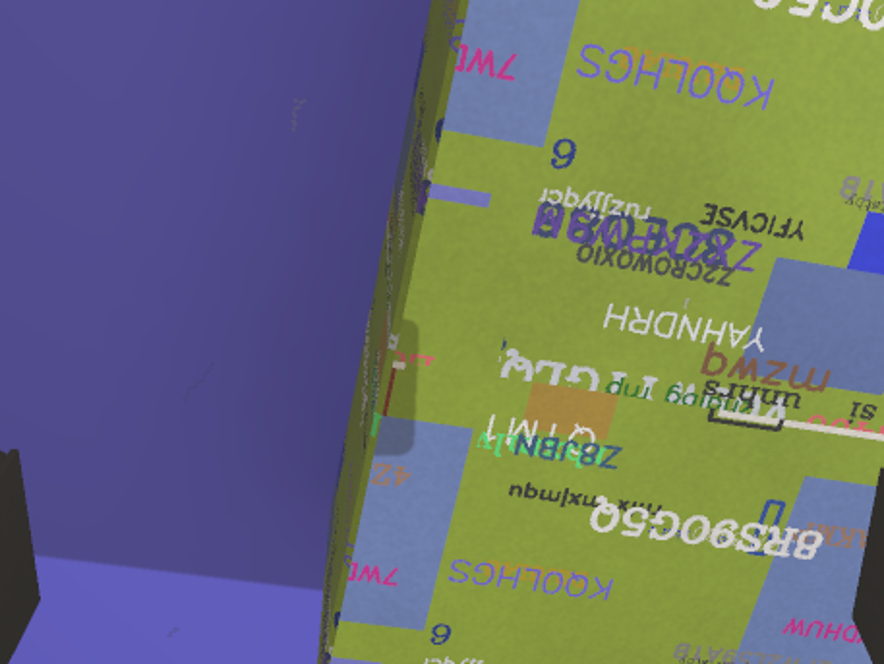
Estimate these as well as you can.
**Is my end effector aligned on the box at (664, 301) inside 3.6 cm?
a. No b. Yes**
b

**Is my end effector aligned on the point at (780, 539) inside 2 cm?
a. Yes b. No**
b

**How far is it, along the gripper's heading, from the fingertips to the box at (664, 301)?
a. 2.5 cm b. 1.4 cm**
a

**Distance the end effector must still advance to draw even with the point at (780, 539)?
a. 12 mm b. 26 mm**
b

